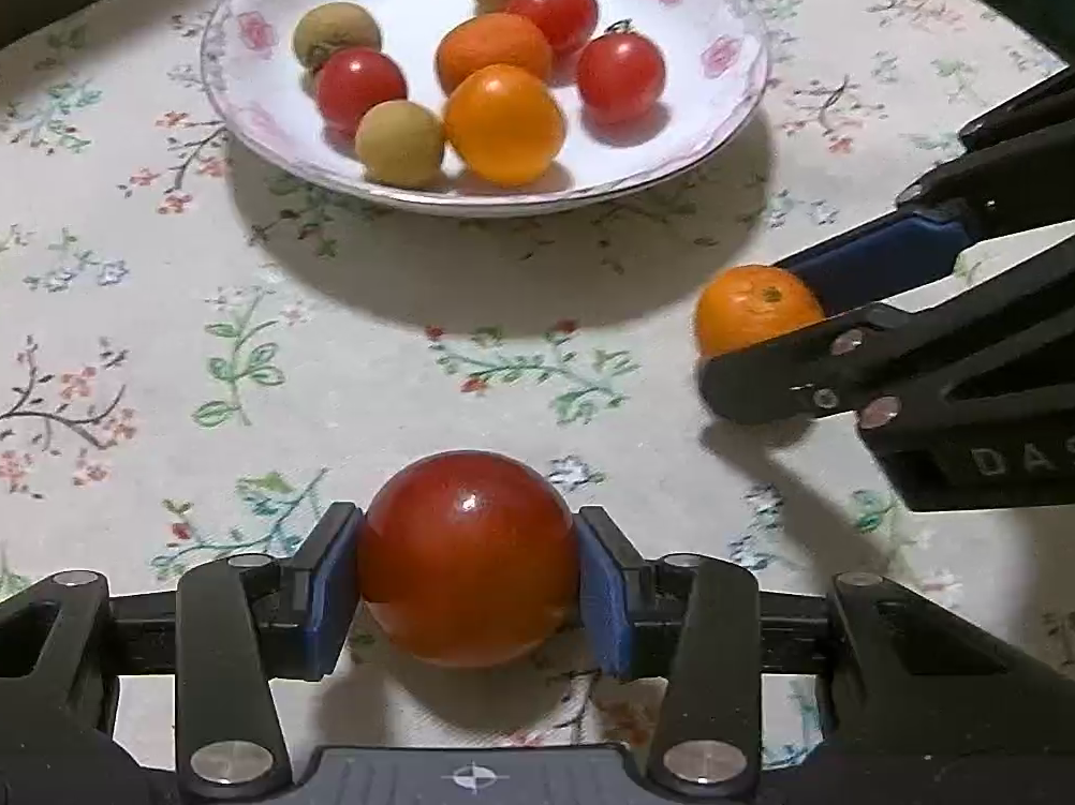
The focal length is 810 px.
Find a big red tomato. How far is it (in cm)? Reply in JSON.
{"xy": [469, 560], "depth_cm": 12.2}
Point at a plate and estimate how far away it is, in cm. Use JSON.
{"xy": [745, 87], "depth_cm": 21.6}
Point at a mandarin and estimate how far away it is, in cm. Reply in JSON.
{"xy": [753, 307], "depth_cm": 17.6}
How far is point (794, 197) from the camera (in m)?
0.233
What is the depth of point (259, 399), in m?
0.193
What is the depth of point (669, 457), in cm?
18.4
